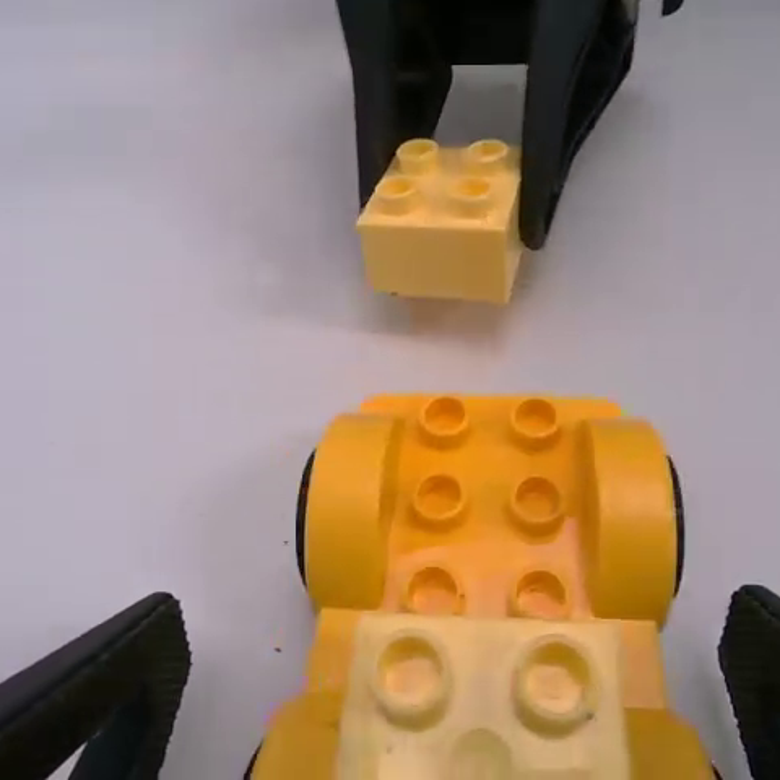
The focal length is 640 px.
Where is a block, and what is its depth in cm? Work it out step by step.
Position in the image: (436, 226)
Endpoints: (359, 218), (515, 221)
Apparent size = sqrt((515 - 359)^2 + (221 - 218)^2) = 156 px
True size: about 3.4 cm
Depth = focal length * true size / apparent size = 640 * 3.4 / 156 = 13.9 cm
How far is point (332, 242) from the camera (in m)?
0.184
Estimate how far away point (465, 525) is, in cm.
10.6
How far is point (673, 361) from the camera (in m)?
0.152
